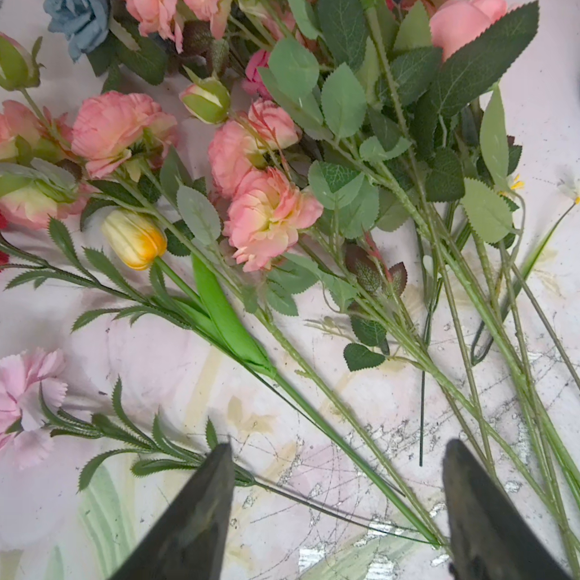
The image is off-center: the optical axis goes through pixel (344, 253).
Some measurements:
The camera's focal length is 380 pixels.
> In millimeters, what is the displacement from the camera's optical center to the pale pink carnation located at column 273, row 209? Use the axes x right, y down, z forward.
(-42, -24, 248)
> Can you work out the 3D position of the yellow bud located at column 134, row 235 relative to the camera? Please use x right, y down, z forward and give the numbers in millimeters.
(-140, -8, 261)
